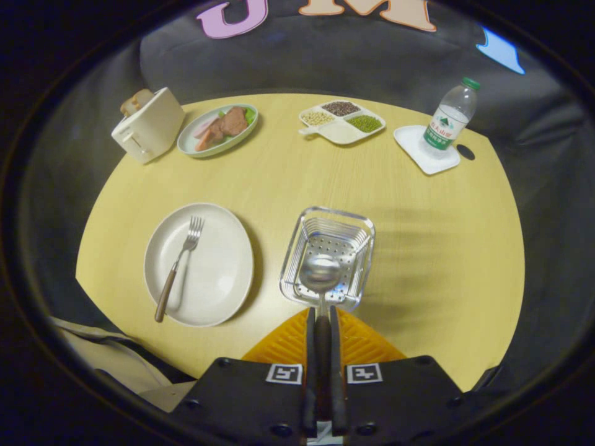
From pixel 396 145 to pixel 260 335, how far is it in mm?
472

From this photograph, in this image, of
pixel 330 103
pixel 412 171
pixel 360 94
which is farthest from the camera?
pixel 360 94

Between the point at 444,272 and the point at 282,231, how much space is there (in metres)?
0.27

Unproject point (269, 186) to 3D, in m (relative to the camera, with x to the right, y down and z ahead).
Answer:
(-0.049, -0.073, 0.350)

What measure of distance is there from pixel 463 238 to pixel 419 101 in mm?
504

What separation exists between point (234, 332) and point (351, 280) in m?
0.20

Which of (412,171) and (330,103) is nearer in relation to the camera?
(412,171)

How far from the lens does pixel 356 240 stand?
0.913 ft

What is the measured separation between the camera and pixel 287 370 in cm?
6.0

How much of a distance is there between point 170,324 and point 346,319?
1.092 ft

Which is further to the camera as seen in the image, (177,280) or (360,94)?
(360,94)

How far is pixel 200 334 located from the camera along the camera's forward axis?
0.833 feet

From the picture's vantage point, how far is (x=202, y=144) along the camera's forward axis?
382mm

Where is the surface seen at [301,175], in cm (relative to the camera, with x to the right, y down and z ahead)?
(0.6, -9.7, 35.4)

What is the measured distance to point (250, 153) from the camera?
394 millimetres

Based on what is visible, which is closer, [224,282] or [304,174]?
[224,282]

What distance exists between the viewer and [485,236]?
253 millimetres

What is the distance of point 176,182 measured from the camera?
38.7 centimetres

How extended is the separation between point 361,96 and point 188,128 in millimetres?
529

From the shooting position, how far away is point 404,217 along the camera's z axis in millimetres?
294

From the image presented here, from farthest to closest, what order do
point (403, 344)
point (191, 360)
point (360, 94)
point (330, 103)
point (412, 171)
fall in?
point (360, 94) → point (330, 103) → point (412, 171) → point (191, 360) → point (403, 344)

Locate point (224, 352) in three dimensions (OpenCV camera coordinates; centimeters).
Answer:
(-12.5, 22.6, 23.9)

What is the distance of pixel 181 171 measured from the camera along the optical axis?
401 mm
